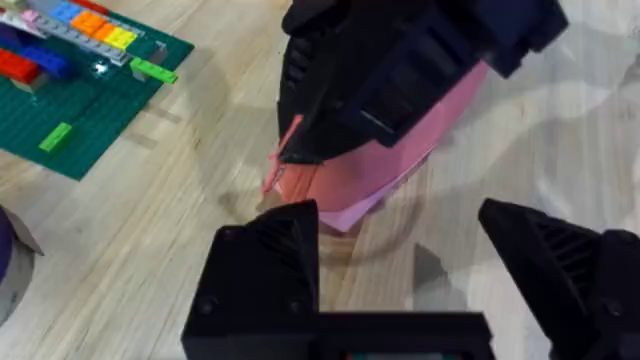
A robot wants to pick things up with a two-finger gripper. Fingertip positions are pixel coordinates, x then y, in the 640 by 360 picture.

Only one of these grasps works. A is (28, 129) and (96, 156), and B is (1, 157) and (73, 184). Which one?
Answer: A

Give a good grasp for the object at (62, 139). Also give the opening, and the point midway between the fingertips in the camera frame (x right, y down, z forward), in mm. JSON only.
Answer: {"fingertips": [[43, 135], [80, 152]], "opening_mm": 31, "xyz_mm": [-188, -29, 267]}

